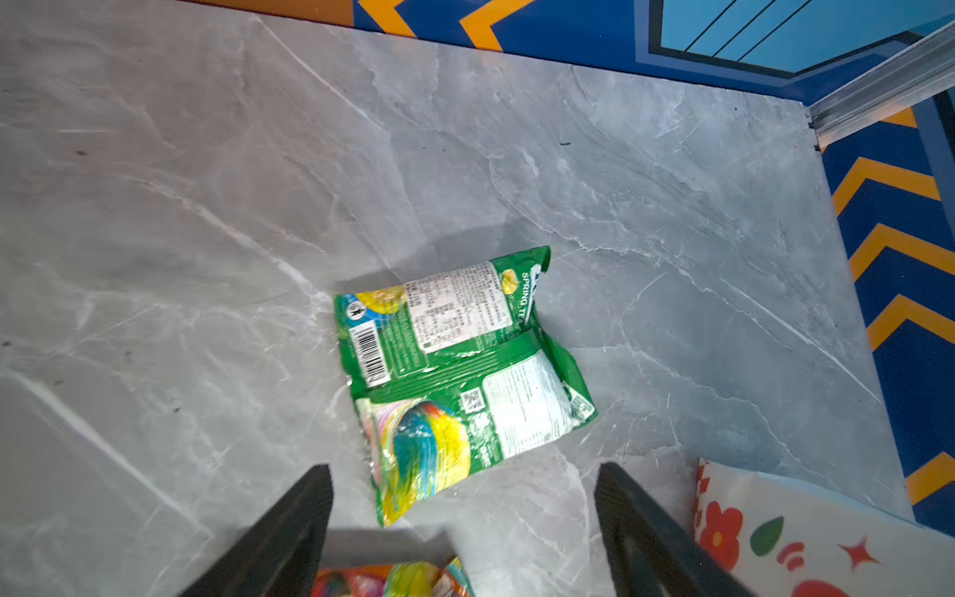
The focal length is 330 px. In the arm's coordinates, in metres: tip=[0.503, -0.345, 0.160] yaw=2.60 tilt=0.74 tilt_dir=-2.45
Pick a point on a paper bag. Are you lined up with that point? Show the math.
Paper bag: at (827, 538)
Going straight down, the gripper lands at: (407, 425)
Offset right in the picture: about 0.200 m
Offset up in the picture: about -0.049 m
Picture right, in the arm's axes = (cos(yaw), sin(yaw)) = (cos(2.60), sin(2.60)) = (-0.857, 0.516)
Picture up, in the arm's axes = (-sin(yaw), cos(yaw)) = (-0.516, -0.857)
Move = offset right * picture right + offset up * picture up = 0.200 * (-0.857, 0.516) + (-0.049) * (-0.516, -0.857) = (-0.146, 0.145) m
Goal = tip + move = (0.503, -0.345) + (-0.146, 0.145) = (0.357, -0.200) m
Distance to move = sqrt((-0.146)^2 + 0.145^2) = 0.206 m
Lined up (within 0.02 m)? 0.206 >= 0.02, so no
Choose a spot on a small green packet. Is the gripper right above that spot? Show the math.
Small green packet: at (460, 372)
Going straight down, the gripper lands at: (407, 425)
Offset right in the picture: about 0.030 m
Offset up in the picture: about 0.029 m
Picture right, in the arm's axes = (cos(yaw), sin(yaw)) = (cos(2.60), sin(2.60)) = (-0.857, 0.516)
Picture up, in the arm's axes = (-sin(yaw), cos(yaw)) = (-0.516, -0.857)
Move = offset right * picture right + offset up * picture up = 0.030 * (-0.857, 0.516) + 0.029 * (-0.516, -0.857) = (-0.041, -0.009) m
Goal = tip + move = (0.503, -0.345) + (-0.041, -0.009) = (0.462, -0.354) m
Distance to move = sqrt((-0.041)^2 + (-0.009)^2) = 0.042 m
Lined up (within 0.02 m)? 0.042 >= 0.02, so no
